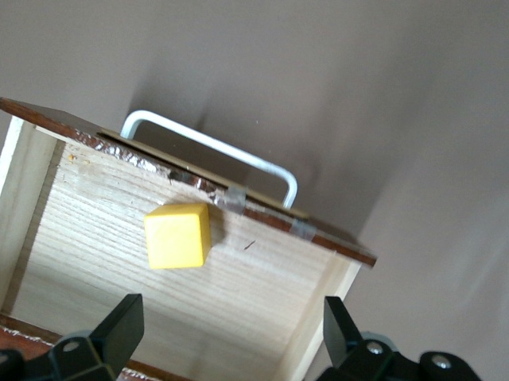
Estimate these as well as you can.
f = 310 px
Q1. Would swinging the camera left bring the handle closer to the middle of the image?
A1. yes

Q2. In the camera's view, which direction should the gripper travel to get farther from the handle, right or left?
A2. right

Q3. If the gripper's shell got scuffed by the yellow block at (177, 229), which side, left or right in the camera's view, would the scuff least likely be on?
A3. right

